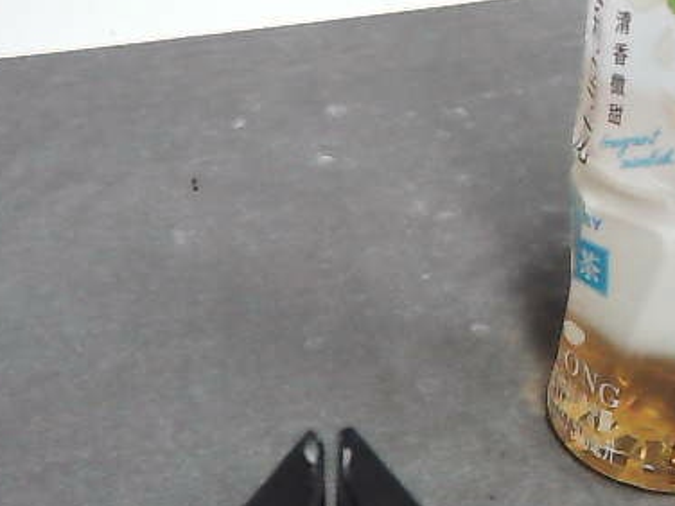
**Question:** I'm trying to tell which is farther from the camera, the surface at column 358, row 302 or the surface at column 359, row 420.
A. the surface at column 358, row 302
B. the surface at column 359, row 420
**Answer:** A.

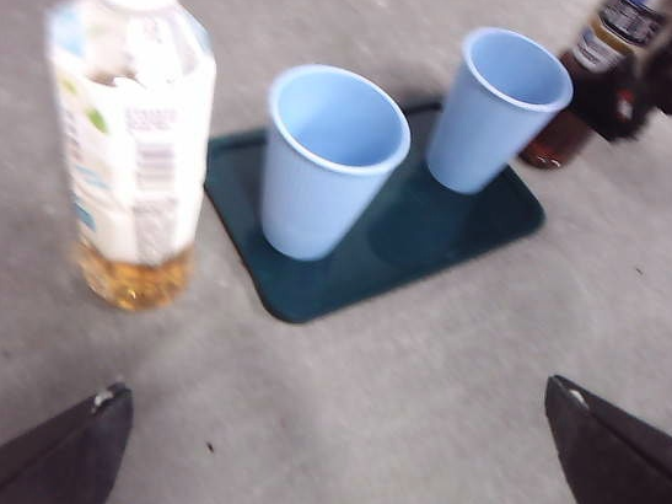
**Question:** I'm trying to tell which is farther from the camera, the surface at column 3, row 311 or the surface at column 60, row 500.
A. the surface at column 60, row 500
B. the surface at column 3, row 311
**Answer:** B.

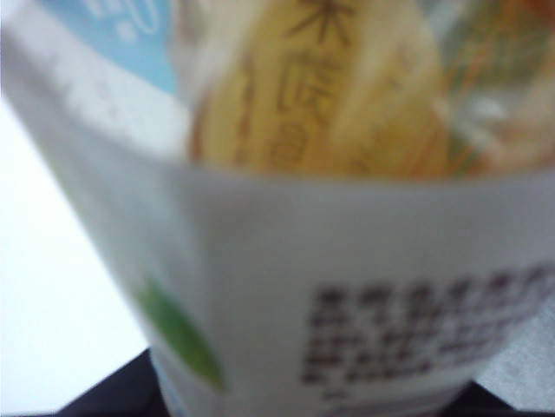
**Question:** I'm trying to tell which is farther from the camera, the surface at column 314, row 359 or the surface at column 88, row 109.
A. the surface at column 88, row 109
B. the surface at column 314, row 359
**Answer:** A.

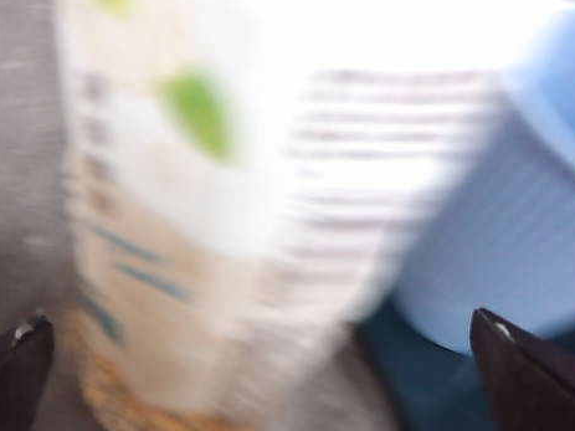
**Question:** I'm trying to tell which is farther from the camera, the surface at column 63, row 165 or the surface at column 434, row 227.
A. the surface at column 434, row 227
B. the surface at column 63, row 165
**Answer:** B.

